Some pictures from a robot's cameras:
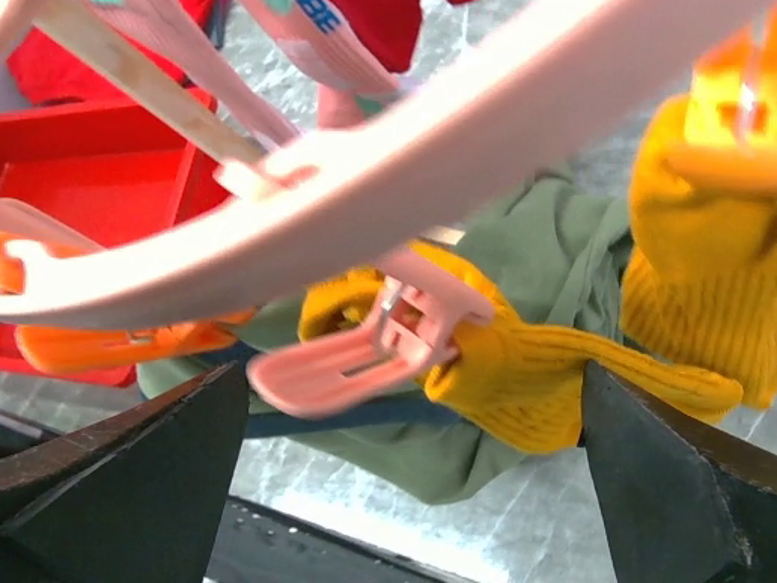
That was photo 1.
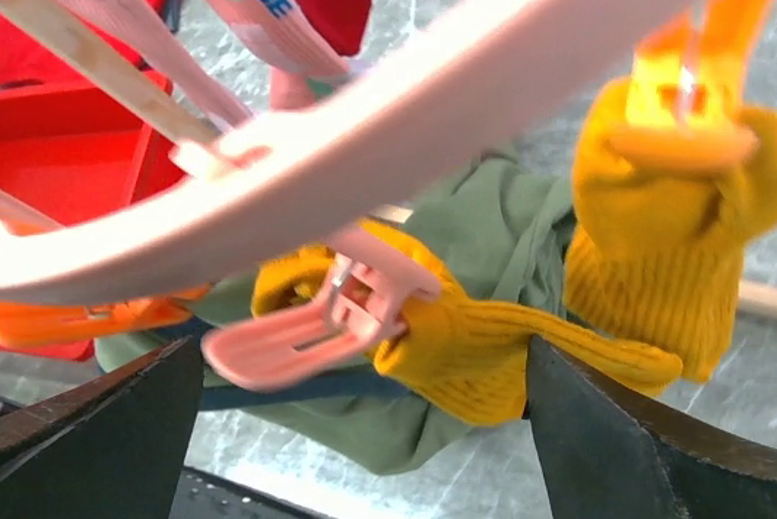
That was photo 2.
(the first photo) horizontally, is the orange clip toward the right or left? right
